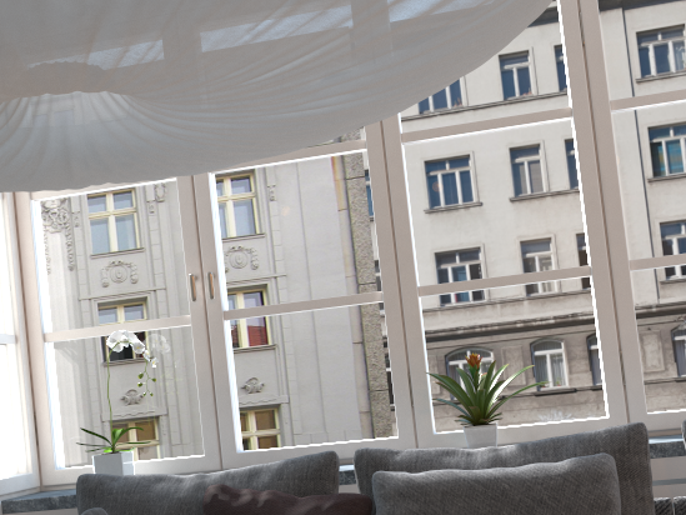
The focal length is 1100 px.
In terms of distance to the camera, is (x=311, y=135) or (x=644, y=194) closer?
(x=311, y=135)

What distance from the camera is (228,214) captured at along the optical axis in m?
62.5

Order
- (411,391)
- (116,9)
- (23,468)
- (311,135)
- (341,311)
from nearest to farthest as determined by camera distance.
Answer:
(116,9) → (311,135) → (411,391) → (23,468) → (341,311)

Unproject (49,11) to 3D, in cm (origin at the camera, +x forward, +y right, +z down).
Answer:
(114, -30, -25)

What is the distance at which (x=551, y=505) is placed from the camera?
287 centimetres

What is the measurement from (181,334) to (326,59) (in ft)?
203

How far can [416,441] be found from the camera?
375cm

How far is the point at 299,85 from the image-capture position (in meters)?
1.48

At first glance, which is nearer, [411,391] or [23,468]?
[411,391]

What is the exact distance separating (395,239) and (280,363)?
189ft

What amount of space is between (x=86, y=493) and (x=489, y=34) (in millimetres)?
2233

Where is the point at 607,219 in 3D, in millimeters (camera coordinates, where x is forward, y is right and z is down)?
(3720, 862, -120)

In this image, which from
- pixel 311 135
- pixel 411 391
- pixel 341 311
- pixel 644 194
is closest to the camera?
pixel 311 135

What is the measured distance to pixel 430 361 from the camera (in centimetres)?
5965

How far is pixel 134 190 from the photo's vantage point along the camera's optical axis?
63690mm

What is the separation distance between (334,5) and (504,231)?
2295 inches

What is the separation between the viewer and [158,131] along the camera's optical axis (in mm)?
1660

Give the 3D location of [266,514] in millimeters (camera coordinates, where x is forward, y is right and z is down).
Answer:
(3017, -210, 712)

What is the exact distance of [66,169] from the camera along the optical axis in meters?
1.77

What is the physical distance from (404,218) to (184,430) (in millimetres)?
59510

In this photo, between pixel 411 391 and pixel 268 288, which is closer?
pixel 411 391

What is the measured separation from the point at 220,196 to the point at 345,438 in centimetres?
1530

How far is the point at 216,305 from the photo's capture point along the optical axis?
389cm
